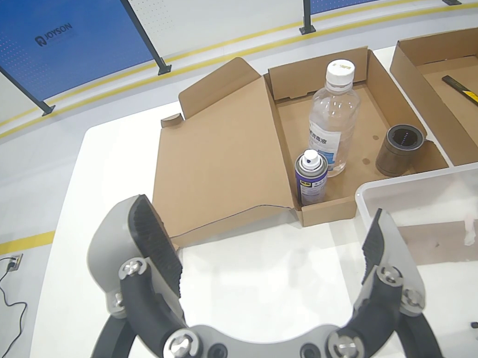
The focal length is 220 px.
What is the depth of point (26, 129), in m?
2.329
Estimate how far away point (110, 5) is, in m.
1.753
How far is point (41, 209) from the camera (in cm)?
163.9
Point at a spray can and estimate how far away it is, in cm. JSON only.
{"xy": [310, 165], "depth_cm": 28.2}
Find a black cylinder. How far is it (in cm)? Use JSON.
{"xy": [402, 142], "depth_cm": 33.5}
